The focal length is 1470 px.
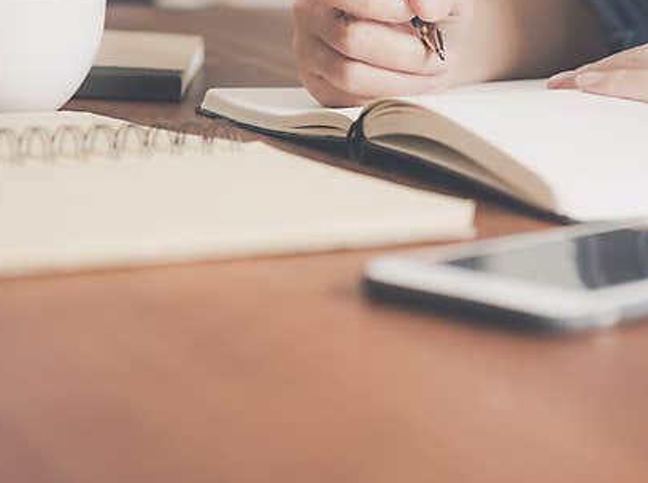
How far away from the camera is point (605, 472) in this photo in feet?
1.18

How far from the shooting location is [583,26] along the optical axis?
1.14 meters

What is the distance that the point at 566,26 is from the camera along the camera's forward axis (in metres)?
1.11

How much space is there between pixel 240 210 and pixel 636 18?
74 cm

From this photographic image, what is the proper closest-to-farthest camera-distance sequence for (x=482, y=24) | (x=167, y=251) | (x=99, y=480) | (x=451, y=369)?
(x=99, y=480)
(x=451, y=369)
(x=167, y=251)
(x=482, y=24)

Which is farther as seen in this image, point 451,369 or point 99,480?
point 451,369

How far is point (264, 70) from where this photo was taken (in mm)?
1108

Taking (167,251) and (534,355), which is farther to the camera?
(167,251)

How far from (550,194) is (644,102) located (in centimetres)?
22

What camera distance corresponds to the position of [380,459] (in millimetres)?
367

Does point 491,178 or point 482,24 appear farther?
point 482,24

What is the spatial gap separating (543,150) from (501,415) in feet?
0.90

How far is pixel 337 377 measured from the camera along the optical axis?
16.8 inches

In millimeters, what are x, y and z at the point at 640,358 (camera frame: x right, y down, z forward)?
(97, 36, 446)

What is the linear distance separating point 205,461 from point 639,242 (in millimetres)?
239

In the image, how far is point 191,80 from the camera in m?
1.02

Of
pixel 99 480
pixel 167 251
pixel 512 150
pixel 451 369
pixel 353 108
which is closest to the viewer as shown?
pixel 99 480

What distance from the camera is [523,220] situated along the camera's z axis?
630 millimetres

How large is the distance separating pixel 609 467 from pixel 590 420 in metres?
0.03

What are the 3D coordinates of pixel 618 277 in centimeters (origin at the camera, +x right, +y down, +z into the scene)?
(10, 1, 50)

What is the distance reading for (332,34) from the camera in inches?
33.7

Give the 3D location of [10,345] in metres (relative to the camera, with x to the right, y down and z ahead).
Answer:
(-0.09, 0.03, 0.45)

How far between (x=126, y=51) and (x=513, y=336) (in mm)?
641
